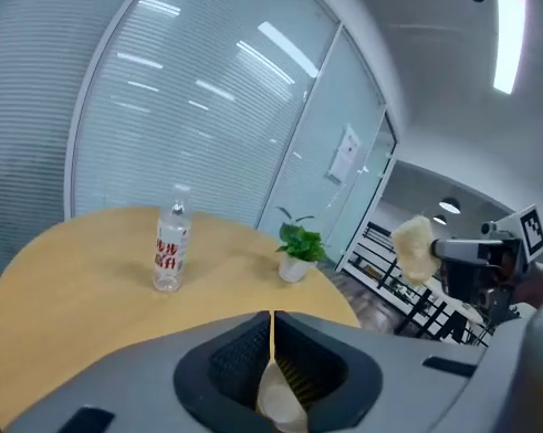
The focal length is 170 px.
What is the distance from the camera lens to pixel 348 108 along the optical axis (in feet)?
4.06

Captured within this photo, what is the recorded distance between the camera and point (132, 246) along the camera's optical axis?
1.291 ft

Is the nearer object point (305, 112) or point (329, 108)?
point (305, 112)

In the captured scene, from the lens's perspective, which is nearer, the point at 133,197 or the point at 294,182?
the point at 133,197

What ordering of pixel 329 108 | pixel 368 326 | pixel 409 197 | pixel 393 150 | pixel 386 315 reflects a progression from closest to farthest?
pixel 329 108, pixel 368 326, pixel 386 315, pixel 393 150, pixel 409 197

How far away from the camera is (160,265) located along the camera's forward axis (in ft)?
0.95

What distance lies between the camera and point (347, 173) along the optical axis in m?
1.59

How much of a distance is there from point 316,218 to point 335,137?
737 mm

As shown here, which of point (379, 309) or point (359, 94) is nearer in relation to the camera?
point (359, 94)

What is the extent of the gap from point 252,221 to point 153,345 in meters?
1.08

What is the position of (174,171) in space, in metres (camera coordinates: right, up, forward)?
(-0.466, 0.221, 0.730)

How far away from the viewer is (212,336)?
0.221 ft

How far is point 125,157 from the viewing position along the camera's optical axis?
1.886 feet

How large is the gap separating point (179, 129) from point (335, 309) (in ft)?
3.16

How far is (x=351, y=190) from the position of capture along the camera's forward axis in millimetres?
1770

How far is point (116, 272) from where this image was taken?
11.44 inches

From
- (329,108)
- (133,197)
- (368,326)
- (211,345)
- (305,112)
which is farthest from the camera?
(368,326)

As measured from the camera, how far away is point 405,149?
6.809 feet

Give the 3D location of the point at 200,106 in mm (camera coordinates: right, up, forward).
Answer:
(-329, 524, 683)

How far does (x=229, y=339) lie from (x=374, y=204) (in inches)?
105.19

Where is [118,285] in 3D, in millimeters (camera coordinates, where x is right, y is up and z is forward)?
(-328, -143, 264)

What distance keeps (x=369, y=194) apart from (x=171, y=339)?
258.8 centimetres

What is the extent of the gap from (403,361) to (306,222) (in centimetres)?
148.1
